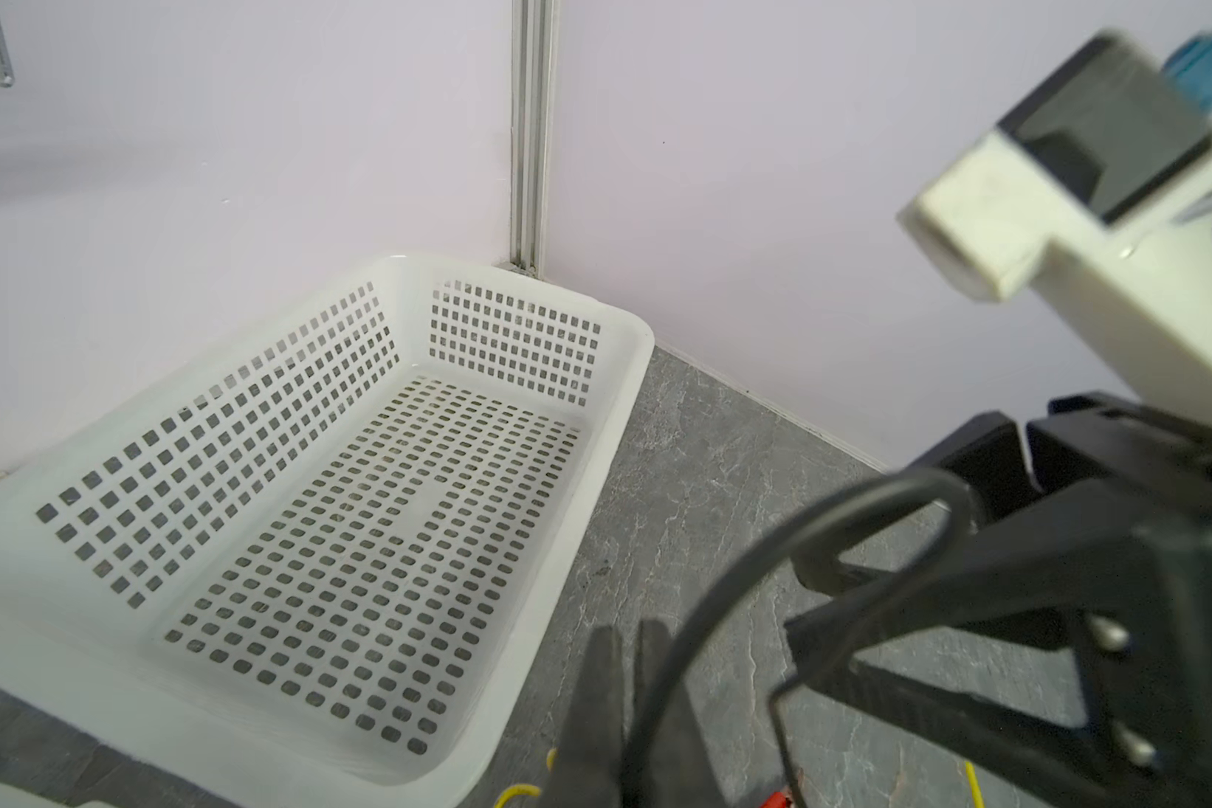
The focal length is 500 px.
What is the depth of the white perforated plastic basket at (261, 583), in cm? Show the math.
Physical span ~ 32.8 cm
Opposite edges: (155, 764), (355, 272)
Span in pixels = sqrt((355 - 155)**2 + (764 - 272)**2) = 531 px
Depth = focal length * physical span / span in pixels = 500 * 32.8 / 531 = 30.9 cm
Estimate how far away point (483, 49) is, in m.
0.549
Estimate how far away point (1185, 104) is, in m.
0.093
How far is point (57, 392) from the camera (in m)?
0.380
